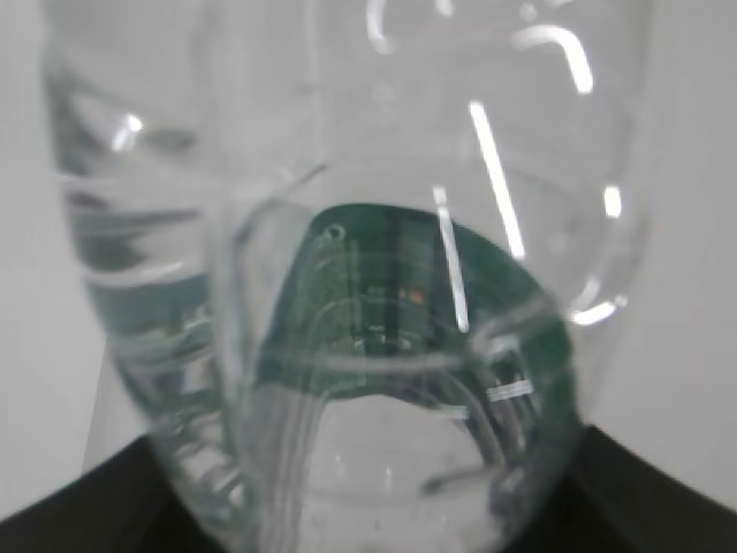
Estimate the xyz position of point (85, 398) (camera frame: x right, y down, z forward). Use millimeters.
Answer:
(-181, 90, 362)

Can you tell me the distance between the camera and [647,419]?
250 millimetres

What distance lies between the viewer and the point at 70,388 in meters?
0.363

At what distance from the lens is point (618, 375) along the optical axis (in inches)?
10.28

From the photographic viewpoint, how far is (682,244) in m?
0.249

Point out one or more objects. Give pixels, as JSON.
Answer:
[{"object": "clear ribbed bottle", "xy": [346, 174]}]

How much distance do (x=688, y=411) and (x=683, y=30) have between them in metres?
0.170

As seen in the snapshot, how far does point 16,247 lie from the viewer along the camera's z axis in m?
0.359

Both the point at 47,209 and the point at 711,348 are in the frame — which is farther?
the point at 47,209

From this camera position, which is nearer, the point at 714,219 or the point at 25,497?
the point at 714,219

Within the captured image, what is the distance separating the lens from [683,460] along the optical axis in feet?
0.784

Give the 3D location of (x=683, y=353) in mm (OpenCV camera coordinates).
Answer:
(133, 41, 243)

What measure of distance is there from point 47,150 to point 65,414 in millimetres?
176

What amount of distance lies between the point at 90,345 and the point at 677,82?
363 millimetres

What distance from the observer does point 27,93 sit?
1.205 ft

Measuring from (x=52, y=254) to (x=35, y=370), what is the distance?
77 millimetres

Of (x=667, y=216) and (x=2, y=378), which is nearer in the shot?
(x=667, y=216)

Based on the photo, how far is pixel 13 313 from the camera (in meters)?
0.360
